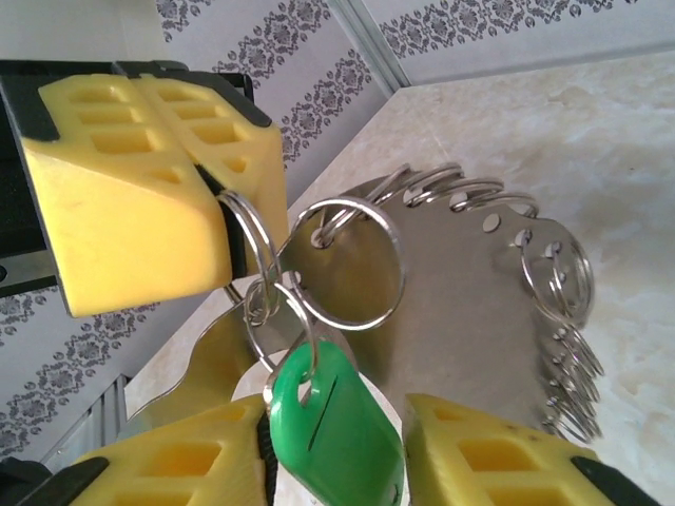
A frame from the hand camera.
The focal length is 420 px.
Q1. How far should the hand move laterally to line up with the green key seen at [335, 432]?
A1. Left: 0.1 centimeters.

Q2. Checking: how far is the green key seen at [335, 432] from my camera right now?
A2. 7.9 centimeters.

